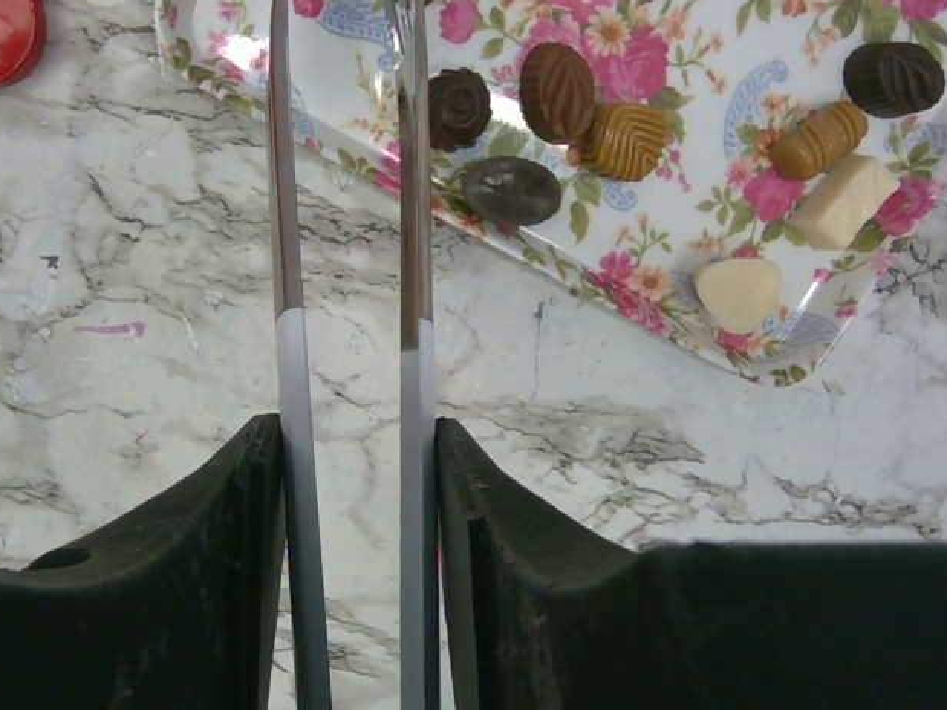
Prompt: Which half of the photo would you search to find the part of the flower-patterned tray seen at x=707, y=48, right or left?
Response: right

Prompt: Is a left pan the correct fix for the flower-patterned tray seen at x=707, y=48 being off-centre?
Response: no

